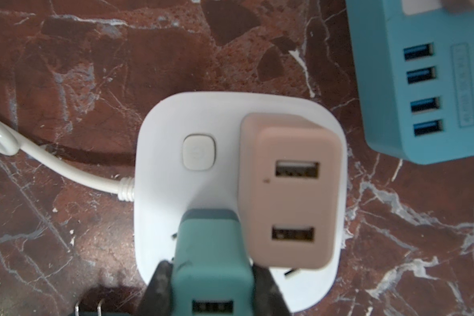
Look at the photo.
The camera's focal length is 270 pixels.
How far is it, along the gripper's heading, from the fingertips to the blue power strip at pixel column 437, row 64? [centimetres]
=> approx. 5.2 cm
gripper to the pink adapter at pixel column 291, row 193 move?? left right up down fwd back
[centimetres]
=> 2.5 cm right; 3.4 cm up; 0.1 cm back
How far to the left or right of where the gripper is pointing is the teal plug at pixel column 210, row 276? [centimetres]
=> 0.2 cm right
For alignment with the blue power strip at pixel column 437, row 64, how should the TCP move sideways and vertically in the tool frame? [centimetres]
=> 10.0 cm right; 5.5 cm up
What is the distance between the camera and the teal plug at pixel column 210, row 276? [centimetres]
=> approx. 7.6 cm
